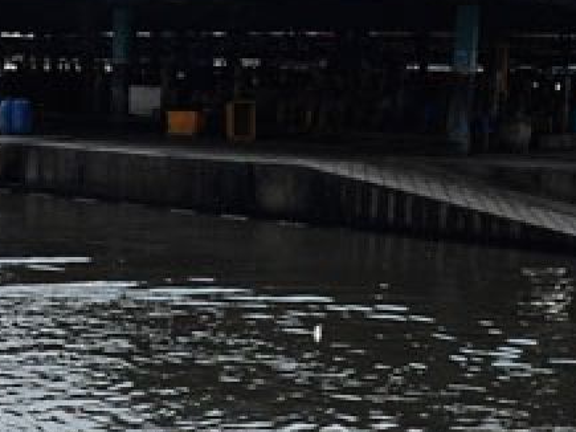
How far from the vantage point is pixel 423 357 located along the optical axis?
12620 millimetres

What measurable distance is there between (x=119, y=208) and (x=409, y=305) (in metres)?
9.77

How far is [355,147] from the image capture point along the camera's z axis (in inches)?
1058

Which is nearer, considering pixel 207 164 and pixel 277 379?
pixel 277 379

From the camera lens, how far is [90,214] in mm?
22683

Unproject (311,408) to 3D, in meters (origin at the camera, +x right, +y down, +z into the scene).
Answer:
(0.22, 1.76, 10.47)

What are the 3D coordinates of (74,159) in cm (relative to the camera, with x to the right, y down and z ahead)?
(-470, -125, 2517)

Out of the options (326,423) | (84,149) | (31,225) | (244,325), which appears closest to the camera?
(326,423)

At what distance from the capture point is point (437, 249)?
65.2 feet

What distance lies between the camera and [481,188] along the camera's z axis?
73.3 feet

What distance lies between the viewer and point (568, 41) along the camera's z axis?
118 feet

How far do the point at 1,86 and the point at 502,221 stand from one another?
2078cm

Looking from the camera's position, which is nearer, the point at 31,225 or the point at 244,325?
the point at 244,325

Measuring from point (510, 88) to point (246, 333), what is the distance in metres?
19.1

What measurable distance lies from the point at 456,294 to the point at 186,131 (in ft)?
46.2

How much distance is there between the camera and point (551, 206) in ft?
71.4

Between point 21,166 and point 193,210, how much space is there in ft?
16.5

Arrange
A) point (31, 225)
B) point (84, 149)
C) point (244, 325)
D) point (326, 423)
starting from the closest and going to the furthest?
point (326, 423) < point (244, 325) < point (31, 225) < point (84, 149)

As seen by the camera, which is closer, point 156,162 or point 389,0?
point 156,162

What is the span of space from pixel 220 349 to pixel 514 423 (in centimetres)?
344

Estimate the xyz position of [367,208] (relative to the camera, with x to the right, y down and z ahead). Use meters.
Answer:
(1.45, -0.12, 21.63)

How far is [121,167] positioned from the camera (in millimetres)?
24474

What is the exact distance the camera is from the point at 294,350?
12.6 metres
